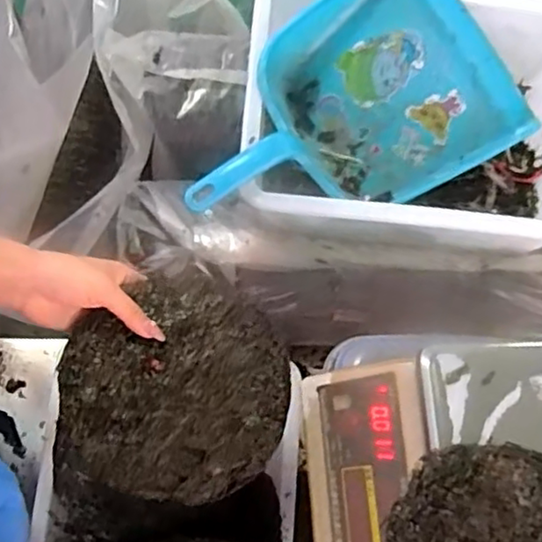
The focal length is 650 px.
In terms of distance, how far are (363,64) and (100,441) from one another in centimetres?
46.8

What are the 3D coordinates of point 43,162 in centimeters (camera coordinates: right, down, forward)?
(-31.2, -14.3, 88.4)

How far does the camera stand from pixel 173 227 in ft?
2.36

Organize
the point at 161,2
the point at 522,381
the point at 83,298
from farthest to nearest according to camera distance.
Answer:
the point at 161,2, the point at 522,381, the point at 83,298

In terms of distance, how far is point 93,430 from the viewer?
52.6cm

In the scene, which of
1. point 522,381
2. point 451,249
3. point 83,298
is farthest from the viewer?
point 451,249

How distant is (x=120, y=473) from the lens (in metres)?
0.52

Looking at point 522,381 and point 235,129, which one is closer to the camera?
point 522,381

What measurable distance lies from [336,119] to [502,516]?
43.6 centimetres

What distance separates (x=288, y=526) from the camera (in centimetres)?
66.3

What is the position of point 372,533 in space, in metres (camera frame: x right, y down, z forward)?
(0.091, 0.240, 0.569)

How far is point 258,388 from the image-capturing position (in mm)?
552

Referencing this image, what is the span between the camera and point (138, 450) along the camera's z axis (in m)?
0.53

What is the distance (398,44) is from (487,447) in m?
0.41

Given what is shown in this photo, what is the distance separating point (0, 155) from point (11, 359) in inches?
10.14

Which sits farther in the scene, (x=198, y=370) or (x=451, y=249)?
(x=451, y=249)

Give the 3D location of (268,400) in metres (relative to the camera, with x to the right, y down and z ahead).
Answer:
(-0.003, 0.114, 0.554)

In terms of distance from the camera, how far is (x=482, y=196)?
732 mm

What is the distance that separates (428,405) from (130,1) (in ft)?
2.00

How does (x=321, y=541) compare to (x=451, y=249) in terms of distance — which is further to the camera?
(x=451, y=249)

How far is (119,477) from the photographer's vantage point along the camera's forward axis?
0.52 metres

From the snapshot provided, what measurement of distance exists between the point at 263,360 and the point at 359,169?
270 mm

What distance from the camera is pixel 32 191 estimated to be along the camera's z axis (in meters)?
0.88
